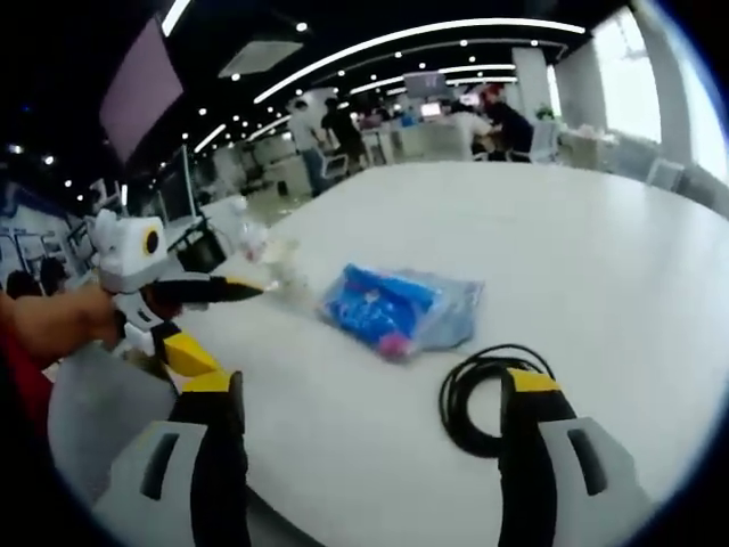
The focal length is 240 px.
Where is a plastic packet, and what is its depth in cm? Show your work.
Location: (383, 308)
Endpoints: (361, 339), (399, 276)
Apparent span = √((399 - 361)² + (339 - 276)²) = 74 px
True span ≈ 9.0 cm
Distance = focal length · true span / apparent span = 240 · 9.0 / 74 = 29.2 cm
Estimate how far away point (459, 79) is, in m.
3.785
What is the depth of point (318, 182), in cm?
338.1
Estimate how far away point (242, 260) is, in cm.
59.4
